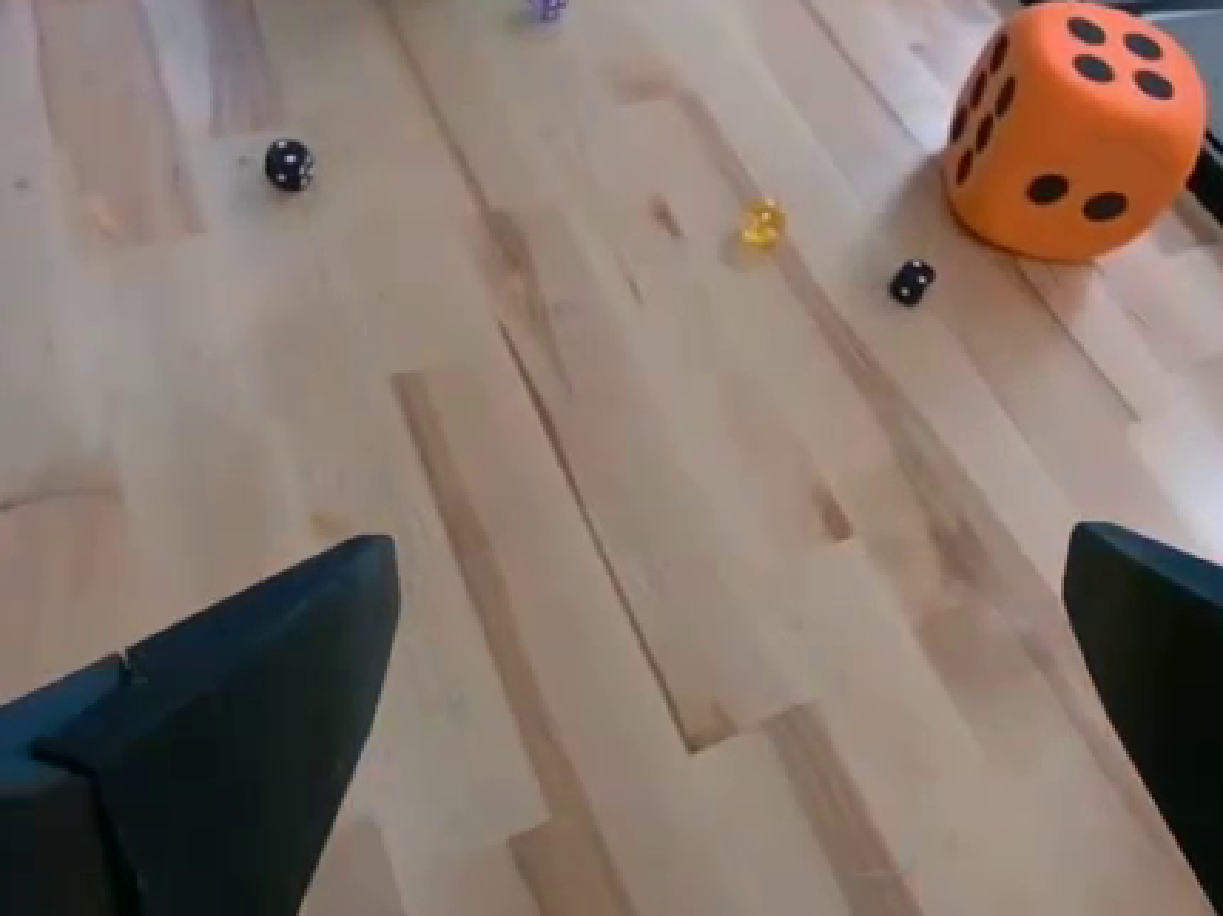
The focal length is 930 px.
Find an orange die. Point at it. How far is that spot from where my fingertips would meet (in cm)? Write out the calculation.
Where the fingertips would meet: pixel (756, 583), depth ≈ 10.9 cm
Orange die: pixel (1079, 126), depth ≈ 35.7 cm
Forward = object depth - fingertip depth = 35.7 - 10.9 = 24.8 cm
Right of the fingertips ≈ 14.9 cm
Down from the fingertips ≈ -13.4 cm
Total distance = √(forward² + right² + down²) = √(24.8² + 14.9² + (-13.4)²) = 31.9 cm
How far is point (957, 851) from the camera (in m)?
0.275
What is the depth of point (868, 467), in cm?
34.1
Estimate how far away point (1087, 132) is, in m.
0.358
